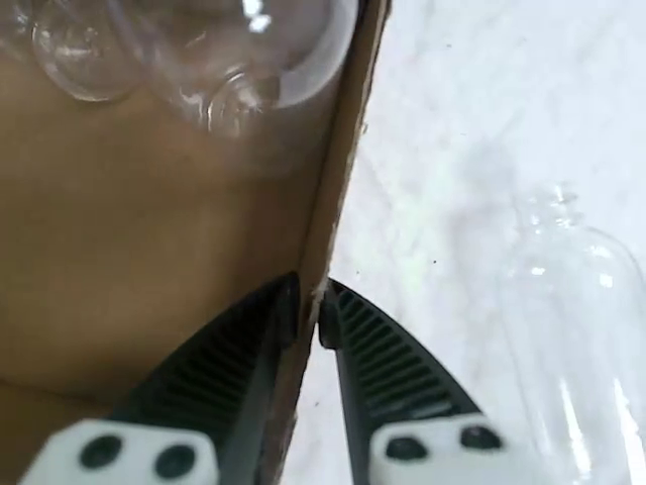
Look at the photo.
The camera depth at point [402, 343] is 108 mm.
Checking point [63, 330] against point [398, 410], the one with less depth is point [398, 410].
Depth-wise, of point [391, 343] and the loose bottle at [575, 334], the nearer is point [391, 343].
The range from the camera to point [400, 290] is 173 mm.
From the viewpoint of this photo, point [506, 233] is 178 mm away.
